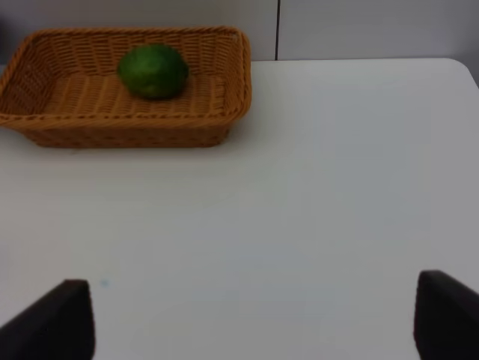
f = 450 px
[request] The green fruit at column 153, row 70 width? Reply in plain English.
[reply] Something like 9.1 centimeters.
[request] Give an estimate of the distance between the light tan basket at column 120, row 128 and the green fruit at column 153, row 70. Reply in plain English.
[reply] It comes to 11.0 centimeters.
